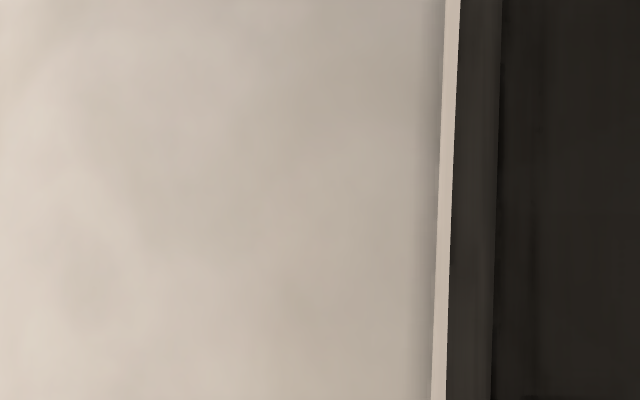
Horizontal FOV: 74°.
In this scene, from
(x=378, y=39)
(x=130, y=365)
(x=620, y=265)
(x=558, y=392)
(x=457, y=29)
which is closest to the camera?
(x=457, y=29)

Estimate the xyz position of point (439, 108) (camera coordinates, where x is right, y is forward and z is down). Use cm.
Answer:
(17.9, 63.7, -13.7)

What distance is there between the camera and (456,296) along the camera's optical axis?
0.614 metres

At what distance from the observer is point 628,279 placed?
18.4cm

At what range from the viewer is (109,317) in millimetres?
767

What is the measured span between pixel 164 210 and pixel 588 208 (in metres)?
0.666

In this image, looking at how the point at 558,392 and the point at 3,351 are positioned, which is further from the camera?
the point at 3,351

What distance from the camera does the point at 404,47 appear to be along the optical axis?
656 millimetres

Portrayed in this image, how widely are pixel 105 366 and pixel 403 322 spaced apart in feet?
1.764

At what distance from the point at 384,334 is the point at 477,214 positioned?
8.81 inches

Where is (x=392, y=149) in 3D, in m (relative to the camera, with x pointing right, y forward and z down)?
(0.111, 0.651, -0.077)

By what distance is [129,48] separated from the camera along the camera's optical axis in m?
0.792

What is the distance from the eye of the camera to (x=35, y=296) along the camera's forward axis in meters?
0.814

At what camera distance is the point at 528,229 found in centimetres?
38.8

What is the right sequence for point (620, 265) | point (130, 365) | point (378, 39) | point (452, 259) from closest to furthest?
1. point (620, 265)
2. point (452, 259)
3. point (378, 39)
4. point (130, 365)

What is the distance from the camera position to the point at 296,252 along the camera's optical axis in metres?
0.682

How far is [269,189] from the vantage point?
2.299 feet

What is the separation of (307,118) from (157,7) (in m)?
0.366

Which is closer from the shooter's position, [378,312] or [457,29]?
[457,29]

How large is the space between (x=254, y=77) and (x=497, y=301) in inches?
20.09

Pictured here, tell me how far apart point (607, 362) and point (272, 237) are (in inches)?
21.11

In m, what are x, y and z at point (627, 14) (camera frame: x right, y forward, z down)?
(0.141, 0.195, -0.085)
